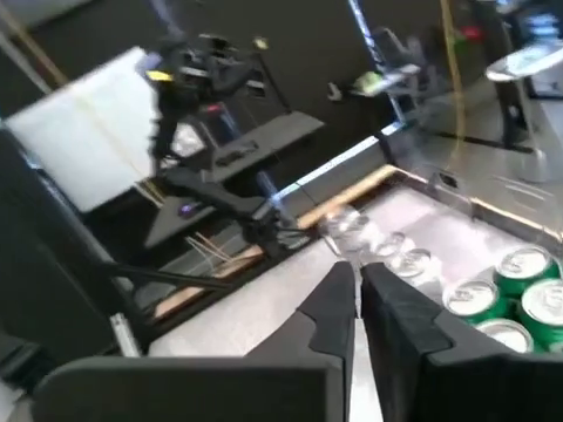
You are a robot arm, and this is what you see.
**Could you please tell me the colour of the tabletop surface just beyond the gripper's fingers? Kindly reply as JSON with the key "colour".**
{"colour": "white"}

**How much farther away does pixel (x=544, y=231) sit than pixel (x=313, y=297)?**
453 millimetres

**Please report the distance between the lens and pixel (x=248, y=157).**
1470 millimetres

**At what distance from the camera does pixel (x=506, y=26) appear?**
2257 millimetres

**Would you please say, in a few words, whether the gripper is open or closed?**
Closed, or very nearly so.

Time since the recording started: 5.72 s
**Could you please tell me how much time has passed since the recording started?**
5.72 seconds have passed since the recording started.

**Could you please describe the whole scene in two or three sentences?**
A dark gripper points over a pale work surface with a raised edge, where several green drink cans with silver tops stand on the right beside some clear, shiny items. Behind the surface is a black robot arm, along with dark panels and a white board. The view is tilted and somewhat blurry.

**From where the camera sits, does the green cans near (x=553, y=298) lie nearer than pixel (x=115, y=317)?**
yes

